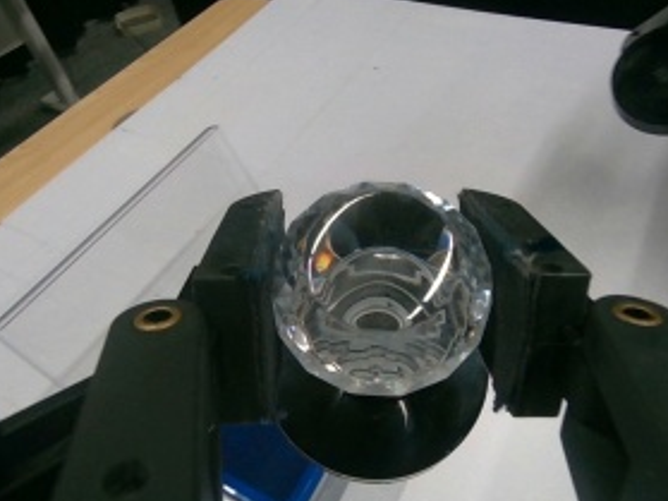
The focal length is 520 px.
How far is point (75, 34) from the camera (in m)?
1.97
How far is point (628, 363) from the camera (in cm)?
6.6
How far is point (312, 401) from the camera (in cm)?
10.7
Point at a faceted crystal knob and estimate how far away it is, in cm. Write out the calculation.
Pixel: (381, 264)
Edges: (381, 183), (381, 394)
Span in pixels = 394 - 183 = 211 px
Actual span ≈ 4.0 cm
Depth = focal length * actual span / span in pixels = 520 * 4.0 / 211 = 9.9 cm
